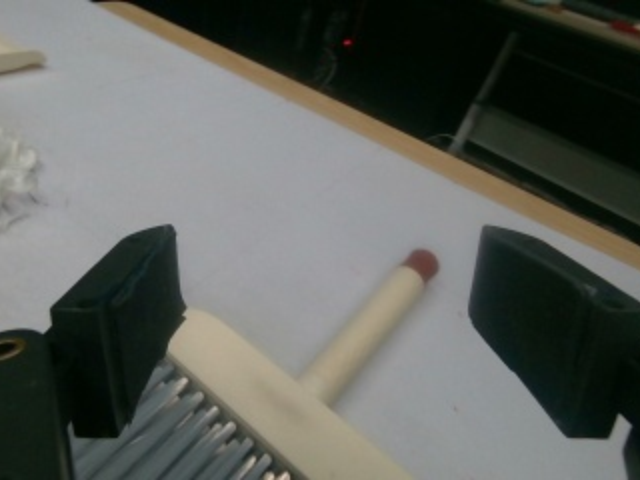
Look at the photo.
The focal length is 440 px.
<question>How wide is the brush handle at pixel x=337, y=365 where the fingers would close on it? Reply in plain English.</question>
<answer>A gripper closing on the brush handle at pixel x=337, y=365 needs an opening of about 20 millimetres.</answer>
